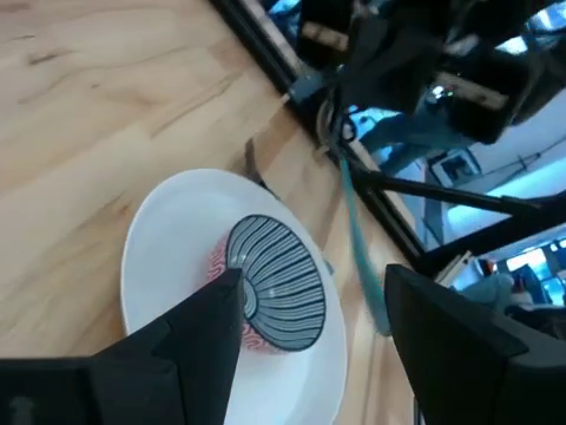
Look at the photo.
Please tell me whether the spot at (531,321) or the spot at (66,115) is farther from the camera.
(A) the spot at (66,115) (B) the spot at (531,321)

B

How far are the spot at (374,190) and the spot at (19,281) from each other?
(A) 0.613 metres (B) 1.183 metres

A

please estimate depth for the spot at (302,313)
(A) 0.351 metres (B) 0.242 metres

A

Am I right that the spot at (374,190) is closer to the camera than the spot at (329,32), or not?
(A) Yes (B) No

B

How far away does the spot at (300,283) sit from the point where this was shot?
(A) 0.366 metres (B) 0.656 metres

A

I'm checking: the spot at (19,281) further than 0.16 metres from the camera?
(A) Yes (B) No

A

